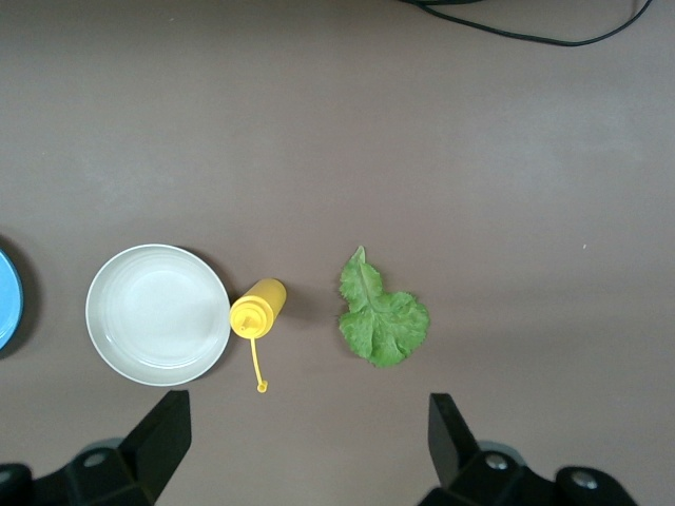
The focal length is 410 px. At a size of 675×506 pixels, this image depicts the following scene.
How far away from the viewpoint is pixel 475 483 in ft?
0.32

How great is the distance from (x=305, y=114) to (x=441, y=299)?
1.048 feet

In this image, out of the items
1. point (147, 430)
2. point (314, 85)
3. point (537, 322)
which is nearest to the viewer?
point (147, 430)

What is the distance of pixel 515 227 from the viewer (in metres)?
0.57

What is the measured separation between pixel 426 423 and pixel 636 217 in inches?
16.48

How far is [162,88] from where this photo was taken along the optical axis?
1.798 ft

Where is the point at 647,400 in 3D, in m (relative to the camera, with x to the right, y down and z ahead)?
(0.452, 0.215, 0.596)

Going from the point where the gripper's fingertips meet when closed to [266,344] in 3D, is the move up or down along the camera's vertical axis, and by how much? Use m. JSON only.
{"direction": "down", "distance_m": 0.069}

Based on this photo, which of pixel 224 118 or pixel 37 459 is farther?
pixel 37 459

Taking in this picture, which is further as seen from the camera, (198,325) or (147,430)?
(198,325)

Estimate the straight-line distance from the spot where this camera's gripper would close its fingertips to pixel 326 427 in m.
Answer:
0.48

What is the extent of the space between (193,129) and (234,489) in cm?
52.9

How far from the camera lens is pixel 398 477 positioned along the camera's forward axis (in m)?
0.61

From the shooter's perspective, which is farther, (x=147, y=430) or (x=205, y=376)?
(x=205, y=376)

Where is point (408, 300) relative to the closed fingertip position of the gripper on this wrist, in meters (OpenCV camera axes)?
(0.105, 0.004, 0.398)

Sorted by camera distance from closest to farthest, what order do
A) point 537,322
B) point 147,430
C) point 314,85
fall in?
point 147,430 < point 314,85 < point 537,322

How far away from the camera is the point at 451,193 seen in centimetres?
56.5

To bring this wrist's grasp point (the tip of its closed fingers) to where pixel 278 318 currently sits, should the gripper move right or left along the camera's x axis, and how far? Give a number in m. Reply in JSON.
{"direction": "left", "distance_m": 0.076}

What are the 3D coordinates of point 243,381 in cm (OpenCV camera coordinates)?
(-14.1, 18.4, 59.1)

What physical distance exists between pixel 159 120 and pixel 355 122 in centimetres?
26.7

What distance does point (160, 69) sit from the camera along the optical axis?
54.6cm

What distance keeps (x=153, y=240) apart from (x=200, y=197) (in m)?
0.09

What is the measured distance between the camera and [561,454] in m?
0.60

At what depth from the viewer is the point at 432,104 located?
0.55 meters

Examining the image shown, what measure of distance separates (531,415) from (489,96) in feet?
1.52

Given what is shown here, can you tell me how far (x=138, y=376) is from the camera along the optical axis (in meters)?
0.57

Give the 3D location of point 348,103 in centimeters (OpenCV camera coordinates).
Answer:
(1.1, -20.4, 55.1)
